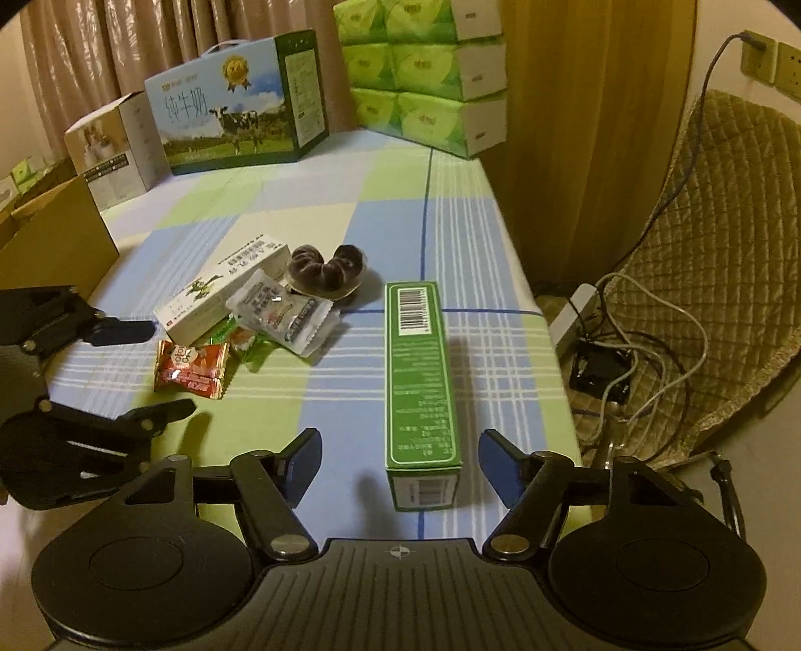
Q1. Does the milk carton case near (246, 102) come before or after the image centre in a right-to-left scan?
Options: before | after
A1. after

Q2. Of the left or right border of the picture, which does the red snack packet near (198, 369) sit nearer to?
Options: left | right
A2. left

